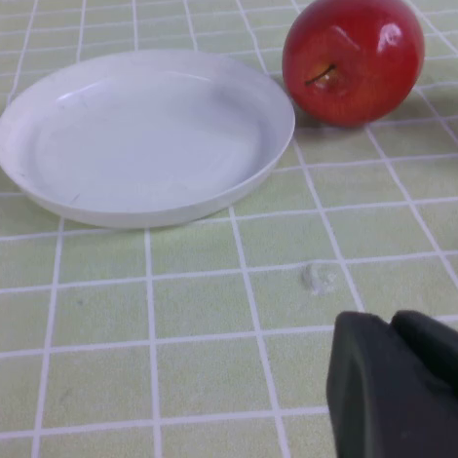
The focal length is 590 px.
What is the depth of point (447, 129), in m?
0.38
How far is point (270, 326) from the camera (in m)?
0.27
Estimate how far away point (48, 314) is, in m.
0.29
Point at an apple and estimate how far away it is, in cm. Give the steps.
Location: (353, 56)
Opposite edges: (282, 58), (424, 58)
Size in the image = 424 - 282 = 142 px
Actual size ~ 8.2 cm
Depth = focal length * actual size / size in the image = 590 * 8.2 / 142 = 34.1 cm
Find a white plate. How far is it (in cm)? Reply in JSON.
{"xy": [143, 136], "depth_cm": 39.2}
